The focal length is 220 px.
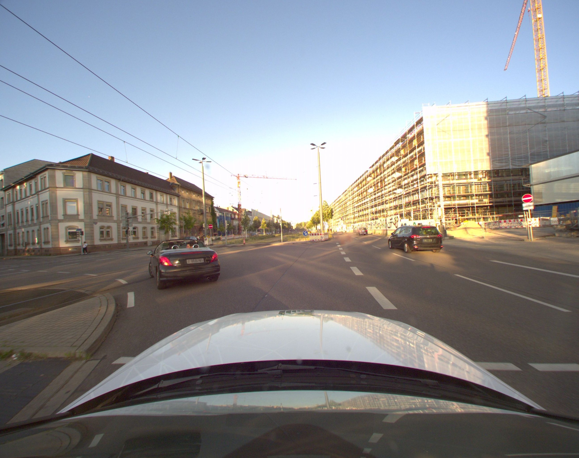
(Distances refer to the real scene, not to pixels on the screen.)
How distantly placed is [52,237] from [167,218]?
16.1 m

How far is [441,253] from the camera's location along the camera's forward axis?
38.8ft

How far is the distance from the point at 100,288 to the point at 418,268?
1039 centimetres

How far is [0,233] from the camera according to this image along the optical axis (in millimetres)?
43036

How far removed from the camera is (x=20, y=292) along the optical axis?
6.77 m

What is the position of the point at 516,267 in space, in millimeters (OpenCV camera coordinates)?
(7810, 1376, 7579)

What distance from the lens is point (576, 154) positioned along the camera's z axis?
24752 millimetres

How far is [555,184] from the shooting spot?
27.0 meters

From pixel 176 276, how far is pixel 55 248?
38.5 m

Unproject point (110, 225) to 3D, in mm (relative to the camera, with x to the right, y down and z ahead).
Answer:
(-29819, -421, 35287)

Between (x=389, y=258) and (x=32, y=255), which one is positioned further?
(x=32, y=255)

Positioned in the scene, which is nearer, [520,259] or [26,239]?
[520,259]

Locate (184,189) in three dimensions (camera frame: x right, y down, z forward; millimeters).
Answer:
(-29522, -10182, 58684)

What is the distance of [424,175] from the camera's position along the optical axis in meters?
39.5

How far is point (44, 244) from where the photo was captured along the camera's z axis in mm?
31778

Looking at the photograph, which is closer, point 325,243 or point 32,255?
point 325,243

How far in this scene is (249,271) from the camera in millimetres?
8408

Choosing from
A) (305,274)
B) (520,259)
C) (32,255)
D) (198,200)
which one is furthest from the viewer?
(198,200)

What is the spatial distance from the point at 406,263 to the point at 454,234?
20.0 meters

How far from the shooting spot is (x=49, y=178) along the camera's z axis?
29.9m

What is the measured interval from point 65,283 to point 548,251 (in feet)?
69.7

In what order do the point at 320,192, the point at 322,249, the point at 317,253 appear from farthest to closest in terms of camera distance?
the point at 320,192 > the point at 322,249 > the point at 317,253

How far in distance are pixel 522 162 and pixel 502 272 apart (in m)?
45.3
